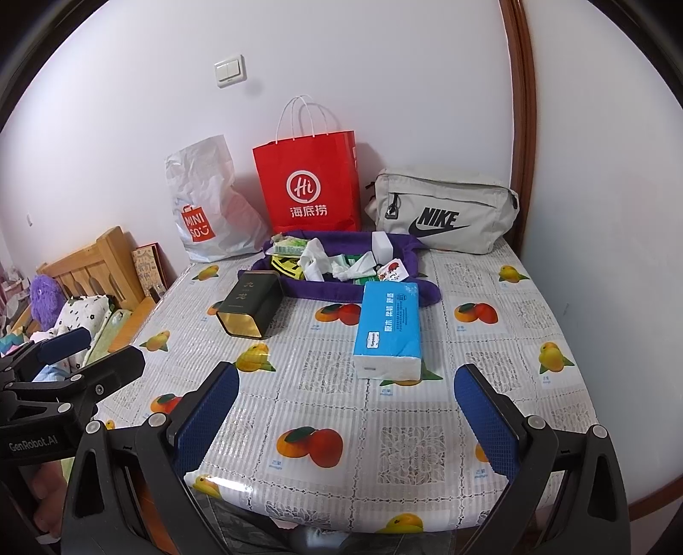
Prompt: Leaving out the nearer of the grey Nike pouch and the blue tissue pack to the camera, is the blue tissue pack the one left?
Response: no

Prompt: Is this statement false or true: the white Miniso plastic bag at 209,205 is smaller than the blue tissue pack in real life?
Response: false

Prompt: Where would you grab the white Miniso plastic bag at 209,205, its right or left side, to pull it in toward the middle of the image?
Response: right

